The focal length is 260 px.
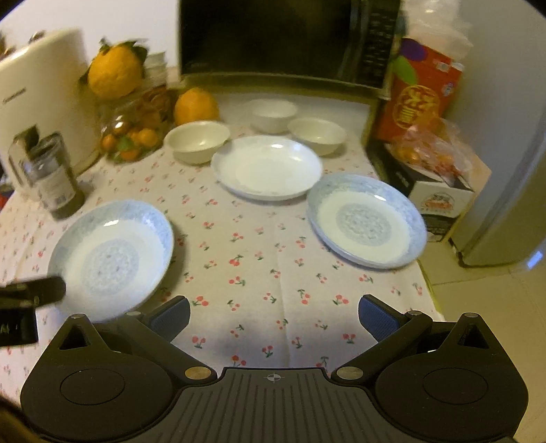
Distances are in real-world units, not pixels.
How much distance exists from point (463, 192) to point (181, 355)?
830 mm

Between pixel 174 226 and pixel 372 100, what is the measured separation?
0.544 m

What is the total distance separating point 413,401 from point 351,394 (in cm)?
1.5

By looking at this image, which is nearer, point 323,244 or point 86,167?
point 323,244

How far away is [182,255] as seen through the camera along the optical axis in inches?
11.70

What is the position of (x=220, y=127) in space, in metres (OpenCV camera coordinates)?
(-0.096, -0.174, 0.449)

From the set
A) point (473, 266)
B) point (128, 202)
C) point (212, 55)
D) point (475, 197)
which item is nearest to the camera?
point (128, 202)

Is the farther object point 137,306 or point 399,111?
point 399,111

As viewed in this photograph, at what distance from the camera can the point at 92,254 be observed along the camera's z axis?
27.3 centimetres

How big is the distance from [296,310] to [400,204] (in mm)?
243

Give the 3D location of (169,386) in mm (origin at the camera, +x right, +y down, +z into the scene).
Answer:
(-24, 37, 47)

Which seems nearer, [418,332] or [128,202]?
[418,332]

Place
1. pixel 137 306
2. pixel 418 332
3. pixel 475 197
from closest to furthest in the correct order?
pixel 418 332 → pixel 137 306 → pixel 475 197

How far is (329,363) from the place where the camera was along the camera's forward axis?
0.220 m

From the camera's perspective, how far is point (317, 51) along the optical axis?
43.6 cm

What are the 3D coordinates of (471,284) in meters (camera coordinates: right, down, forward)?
(0.672, 0.203, 0.667)

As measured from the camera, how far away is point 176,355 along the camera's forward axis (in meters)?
0.061

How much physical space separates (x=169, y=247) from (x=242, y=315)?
0.109m

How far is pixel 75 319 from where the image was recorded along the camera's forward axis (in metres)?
0.066

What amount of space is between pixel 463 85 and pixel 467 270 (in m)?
0.624

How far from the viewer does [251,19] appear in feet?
1.257

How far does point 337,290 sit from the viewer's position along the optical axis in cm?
28.0

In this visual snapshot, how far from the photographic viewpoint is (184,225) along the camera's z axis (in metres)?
0.331
